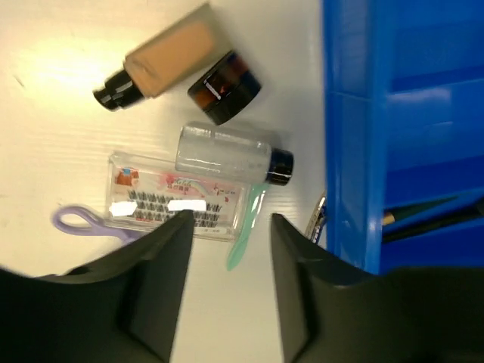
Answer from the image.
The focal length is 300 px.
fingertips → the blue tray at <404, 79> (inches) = 7.8
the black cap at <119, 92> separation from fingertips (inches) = 4.9
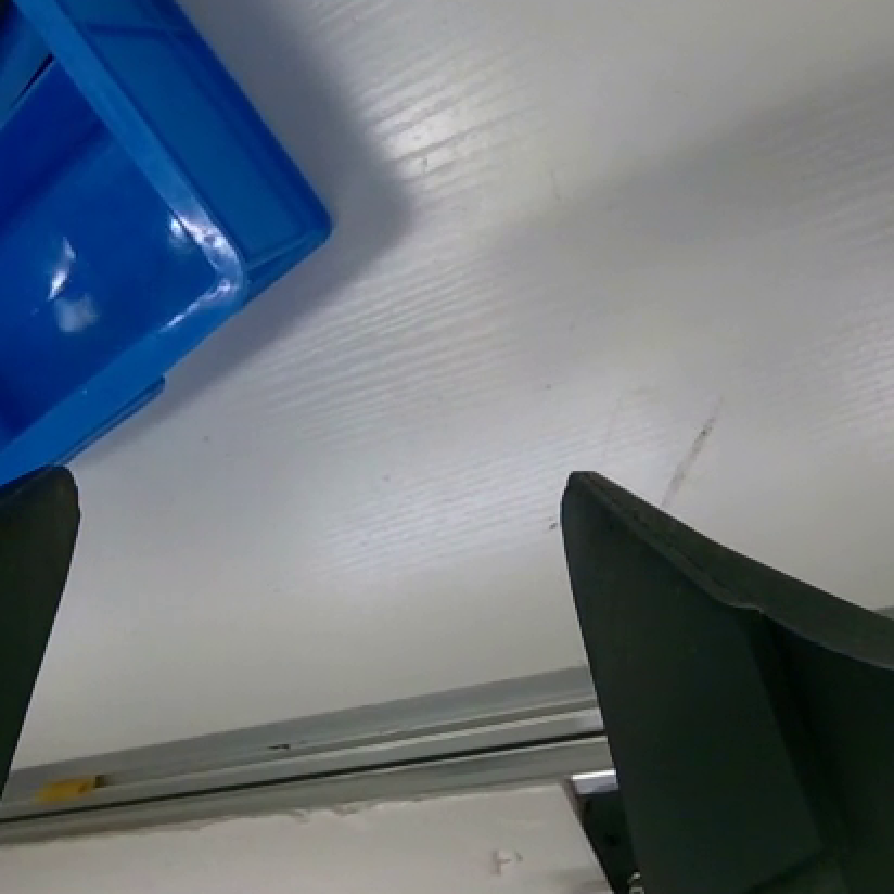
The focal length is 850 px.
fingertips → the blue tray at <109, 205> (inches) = 8.3
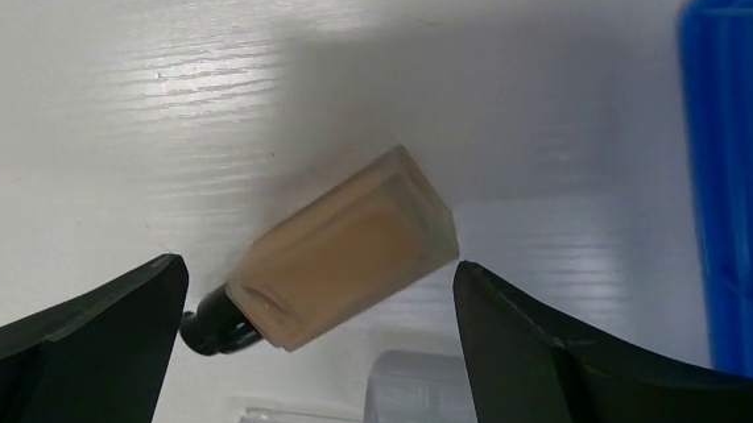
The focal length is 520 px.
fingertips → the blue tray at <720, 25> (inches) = 4.9
